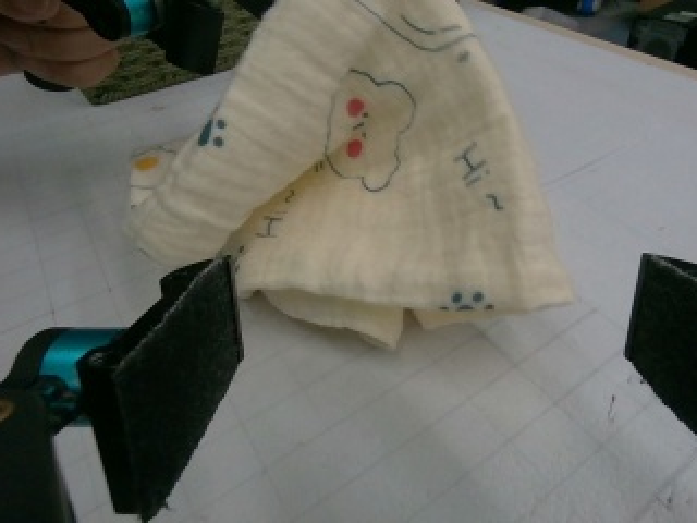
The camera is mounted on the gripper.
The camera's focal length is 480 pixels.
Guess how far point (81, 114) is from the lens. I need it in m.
The camera is separated from point (81, 114) by 0.366m.
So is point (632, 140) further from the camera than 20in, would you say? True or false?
false
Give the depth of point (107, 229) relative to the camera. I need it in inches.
The depth of point (107, 229) is 10.2in.
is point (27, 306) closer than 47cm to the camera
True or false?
true
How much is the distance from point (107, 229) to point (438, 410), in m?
A straight line from point (107, 229) to point (438, 410) would be 0.196m long.
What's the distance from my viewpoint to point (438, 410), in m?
The distance between the lens and point (438, 410) is 0.167m.
